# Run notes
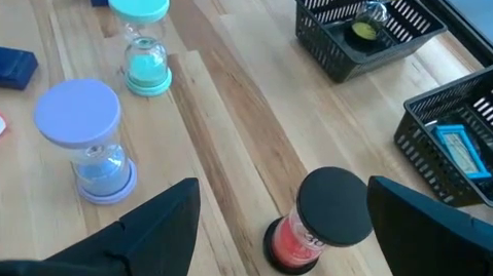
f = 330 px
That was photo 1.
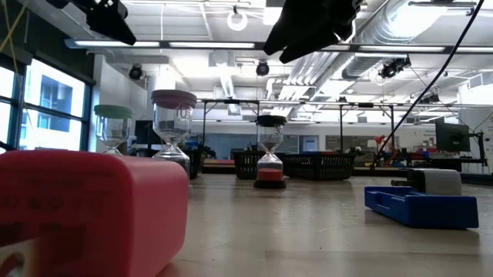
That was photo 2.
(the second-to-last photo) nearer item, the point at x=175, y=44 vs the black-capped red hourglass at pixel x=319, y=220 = The black-capped red hourglass at pixel x=319, y=220.
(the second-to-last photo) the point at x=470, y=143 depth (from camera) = 334 mm.
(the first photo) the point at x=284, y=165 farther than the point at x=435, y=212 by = 233 mm.
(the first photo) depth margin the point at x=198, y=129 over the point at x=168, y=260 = 236 mm.
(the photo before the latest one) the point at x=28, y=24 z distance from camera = 345 mm.
